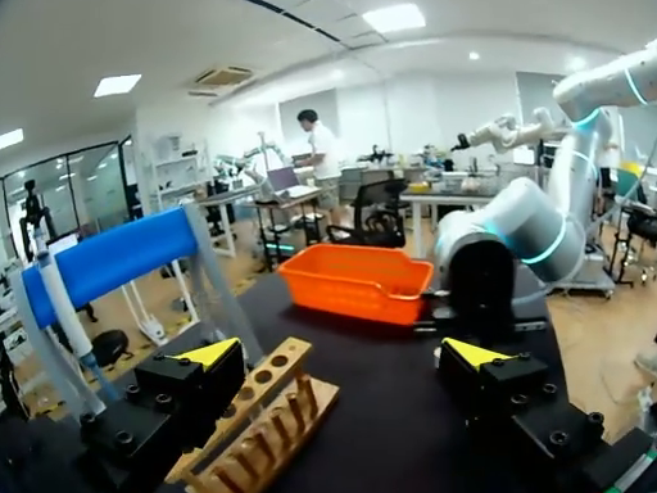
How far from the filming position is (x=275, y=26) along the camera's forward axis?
222.9 cm

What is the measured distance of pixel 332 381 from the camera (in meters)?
0.361

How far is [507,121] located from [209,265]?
2655 millimetres

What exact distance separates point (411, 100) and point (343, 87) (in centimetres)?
146.2

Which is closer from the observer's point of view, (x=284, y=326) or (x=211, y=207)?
(x=284, y=326)

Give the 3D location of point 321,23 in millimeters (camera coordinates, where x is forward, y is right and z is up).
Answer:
(2306, -109, 2498)

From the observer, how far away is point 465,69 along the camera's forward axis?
12.014 ft

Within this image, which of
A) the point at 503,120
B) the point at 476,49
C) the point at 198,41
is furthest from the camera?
the point at 476,49

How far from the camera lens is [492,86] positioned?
3.565 m

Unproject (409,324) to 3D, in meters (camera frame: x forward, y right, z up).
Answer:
(0.458, 0.145, -0.139)

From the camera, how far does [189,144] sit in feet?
14.358

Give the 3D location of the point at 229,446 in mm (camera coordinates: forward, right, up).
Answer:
(259, -128, -251)

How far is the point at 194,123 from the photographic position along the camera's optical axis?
4.392m

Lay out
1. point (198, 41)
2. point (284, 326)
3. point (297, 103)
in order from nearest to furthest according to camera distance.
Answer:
point (284, 326) < point (198, 41) < point (297, 103)

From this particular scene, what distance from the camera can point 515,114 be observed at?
11.606ft

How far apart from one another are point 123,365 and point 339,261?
1.880 metres

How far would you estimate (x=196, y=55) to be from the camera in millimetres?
2465

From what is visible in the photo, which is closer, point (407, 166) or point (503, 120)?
point (503, 120)

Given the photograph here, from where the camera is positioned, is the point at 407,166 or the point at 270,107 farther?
the point at 270,107

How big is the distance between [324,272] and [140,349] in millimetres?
1845

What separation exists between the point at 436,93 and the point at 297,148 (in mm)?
3310

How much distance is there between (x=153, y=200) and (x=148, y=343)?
10.774 feet

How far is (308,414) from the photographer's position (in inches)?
11.62
